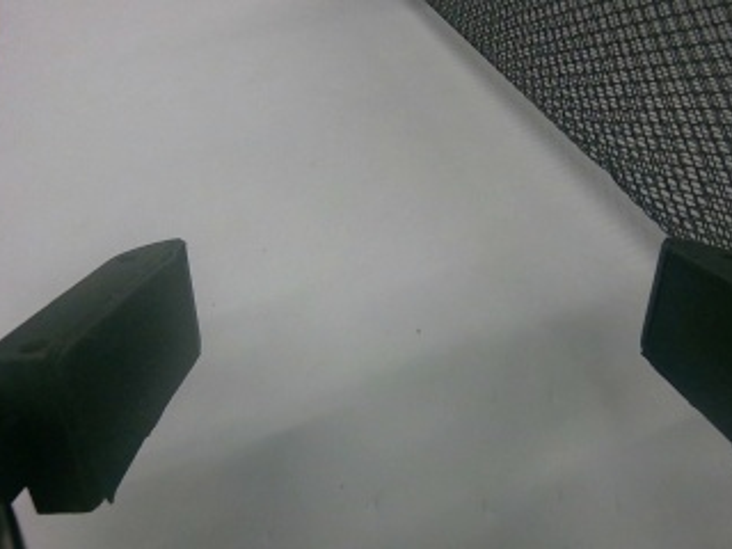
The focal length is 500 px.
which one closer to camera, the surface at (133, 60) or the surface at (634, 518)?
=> the surface at (634, 518)
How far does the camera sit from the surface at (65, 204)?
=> 17.1 cm
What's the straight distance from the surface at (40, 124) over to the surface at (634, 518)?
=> 23.8 cm
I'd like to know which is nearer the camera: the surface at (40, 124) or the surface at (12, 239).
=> the surface at (12, 239)
